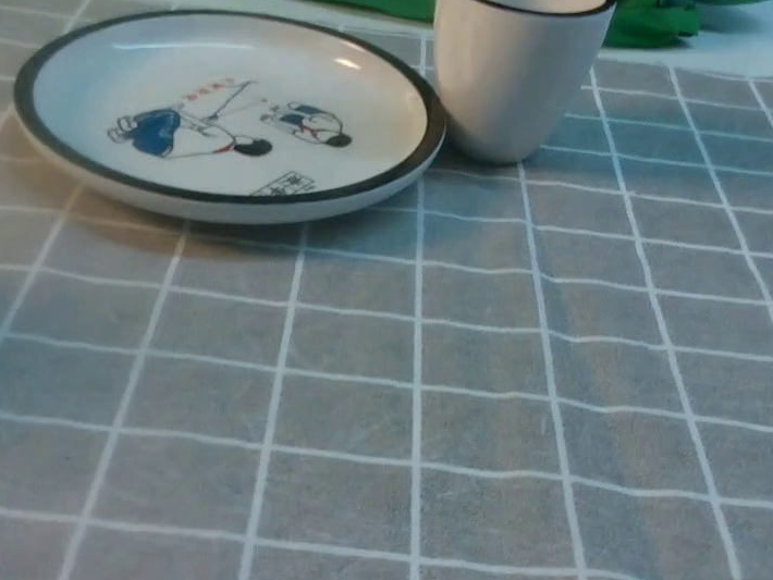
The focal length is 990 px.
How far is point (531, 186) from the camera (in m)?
0.466
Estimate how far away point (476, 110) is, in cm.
45.5
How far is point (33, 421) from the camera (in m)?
0.315
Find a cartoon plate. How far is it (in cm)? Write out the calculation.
Position in the image: (229, 116)
Edge pixels: (15, 96), (442, 138)
Size in pixels = √((442 - 15)² + (138 - 96)²) = 429 px
True size ≈ 18.6 cm
Depth = focal length × true size / size in pixels = 990 × 18.6 / 429 = 42.9 cm
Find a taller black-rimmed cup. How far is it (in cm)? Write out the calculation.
Position in the image: (518, 42)
Edge pixels: (438, 79), (585, 79)
Size in pixels = 585 - 438 = 147 px
True size ≈ 6.6 cm
Depth = focal length × true size / size in pixels = 990 × 6.6 / 147 = 44.4 cm
